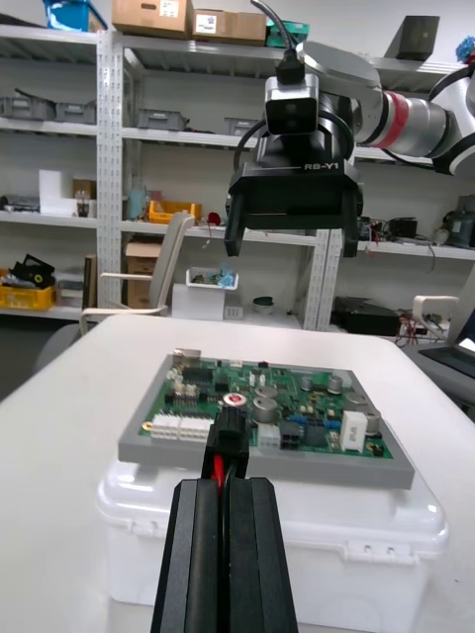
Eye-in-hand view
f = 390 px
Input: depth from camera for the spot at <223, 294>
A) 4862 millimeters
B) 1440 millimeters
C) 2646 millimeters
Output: C)
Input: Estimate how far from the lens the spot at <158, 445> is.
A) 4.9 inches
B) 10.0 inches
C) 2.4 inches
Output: B)
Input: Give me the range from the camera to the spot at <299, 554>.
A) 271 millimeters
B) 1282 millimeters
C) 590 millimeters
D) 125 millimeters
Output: A)
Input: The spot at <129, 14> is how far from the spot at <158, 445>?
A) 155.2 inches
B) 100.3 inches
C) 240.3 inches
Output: B)
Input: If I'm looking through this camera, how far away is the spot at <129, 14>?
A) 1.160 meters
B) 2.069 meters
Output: B)
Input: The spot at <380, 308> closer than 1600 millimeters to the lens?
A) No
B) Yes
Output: A)
